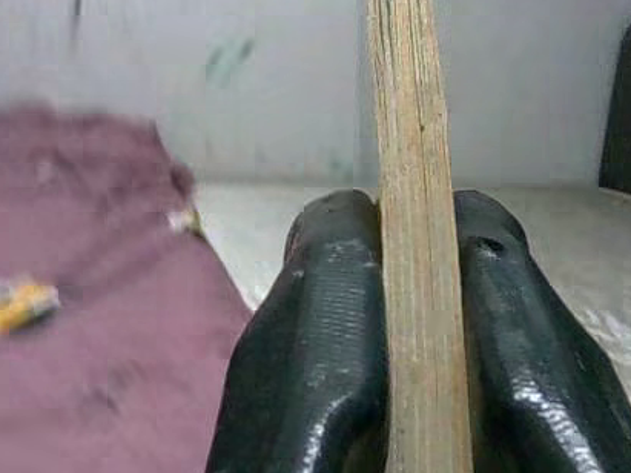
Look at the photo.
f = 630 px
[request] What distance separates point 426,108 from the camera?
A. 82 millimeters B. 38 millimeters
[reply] A. 82 millimeters
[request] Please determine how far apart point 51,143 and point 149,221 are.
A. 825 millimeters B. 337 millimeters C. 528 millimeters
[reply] B. 337 millimeters
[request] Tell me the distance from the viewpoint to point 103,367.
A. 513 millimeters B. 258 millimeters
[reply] A. 513 millimeters
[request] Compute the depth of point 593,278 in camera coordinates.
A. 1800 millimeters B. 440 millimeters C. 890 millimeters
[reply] C. 890 millimeters
